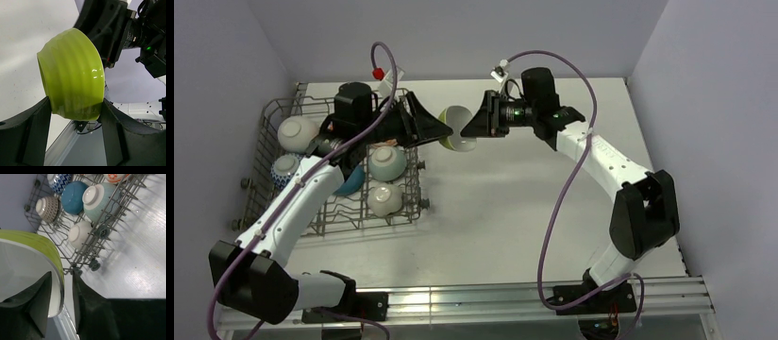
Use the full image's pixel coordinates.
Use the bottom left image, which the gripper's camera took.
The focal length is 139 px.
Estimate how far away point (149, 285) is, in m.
0.30
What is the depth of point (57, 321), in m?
0.53
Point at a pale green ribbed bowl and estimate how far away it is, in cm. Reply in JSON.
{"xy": [102, 196], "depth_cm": 34.7}
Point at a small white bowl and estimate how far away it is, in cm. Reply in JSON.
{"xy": [79, 234], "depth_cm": 41.0}
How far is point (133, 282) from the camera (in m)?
0.33
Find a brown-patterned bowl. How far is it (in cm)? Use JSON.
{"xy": [48, 208], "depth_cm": 57.1}
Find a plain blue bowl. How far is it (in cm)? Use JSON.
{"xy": [75, 196], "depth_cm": 44.5}
